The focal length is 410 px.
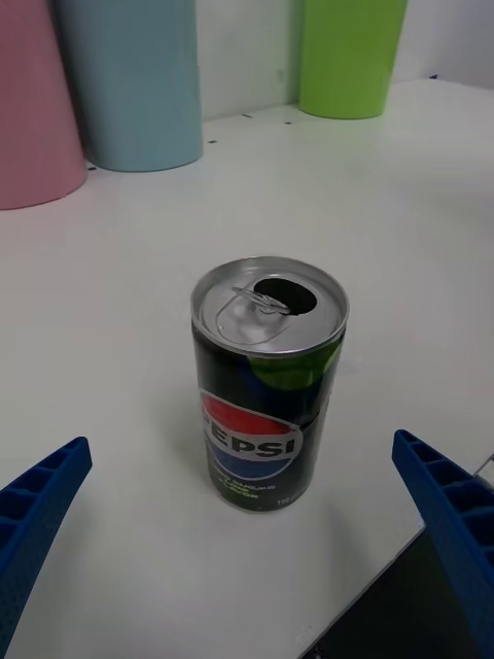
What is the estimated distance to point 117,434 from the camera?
0.214 m

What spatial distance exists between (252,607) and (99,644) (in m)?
0.057

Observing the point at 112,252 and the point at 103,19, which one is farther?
the point at 103,19

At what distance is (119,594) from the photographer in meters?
0.158

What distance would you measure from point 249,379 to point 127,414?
0.409 ft

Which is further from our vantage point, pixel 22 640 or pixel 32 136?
pixel 32 136

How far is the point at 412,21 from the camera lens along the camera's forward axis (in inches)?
31.74

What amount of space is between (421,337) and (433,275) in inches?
3.22

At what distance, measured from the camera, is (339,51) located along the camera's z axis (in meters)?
0.612

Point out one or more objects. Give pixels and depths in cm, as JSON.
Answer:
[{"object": "can", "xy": [270, 382], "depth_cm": 12.3}]

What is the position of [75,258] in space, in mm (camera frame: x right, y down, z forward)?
(-146, -62, 346)

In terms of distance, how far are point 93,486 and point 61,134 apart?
0.379 m

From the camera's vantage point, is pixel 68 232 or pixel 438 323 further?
pixel 68 232

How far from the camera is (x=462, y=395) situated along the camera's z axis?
9.19 inches

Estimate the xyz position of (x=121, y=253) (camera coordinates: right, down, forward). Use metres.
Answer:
(-0.108, -0.068, 0.353)

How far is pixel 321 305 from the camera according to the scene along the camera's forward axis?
0.135 metres

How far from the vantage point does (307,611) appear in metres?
0.154

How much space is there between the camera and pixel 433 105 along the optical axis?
2.456ft
